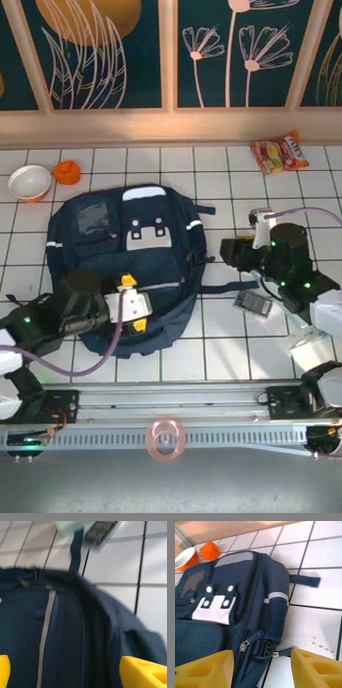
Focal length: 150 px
How far does the student bag @ 66,631 lie from the point of view of this shot? Tell me briefly. It's 19.2 cm away.
To get my fingers lined up with the student bag @ 66,631, which way and how far do I move sideways? Tell me briefly. From here, 0.4 cm right.
